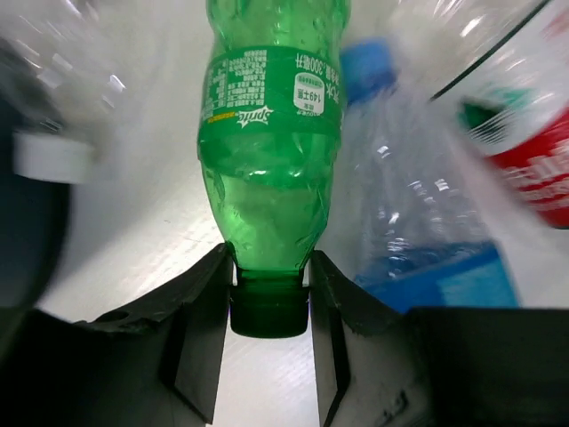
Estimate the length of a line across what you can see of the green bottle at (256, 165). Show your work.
Physical size ~ 5.1 cm
Edge pixels: (200, 162), (332, 171)
Apparent size = sqrt((332 - 200)**2 + (171 - 162)**2) = 132 px
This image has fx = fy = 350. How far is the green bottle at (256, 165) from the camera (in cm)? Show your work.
Distance from the camera = focal length * physical size / apparent size = 350 * 5.1 / 132 = 13.5 cm
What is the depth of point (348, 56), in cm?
17.0
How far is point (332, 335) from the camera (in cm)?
7.5
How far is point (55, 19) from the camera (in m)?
0.20
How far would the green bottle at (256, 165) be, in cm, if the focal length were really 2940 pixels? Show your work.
Distance from the camera = focal length * physical size / apparent size = 2940 * 5.1 / 132 = 113.6 cm
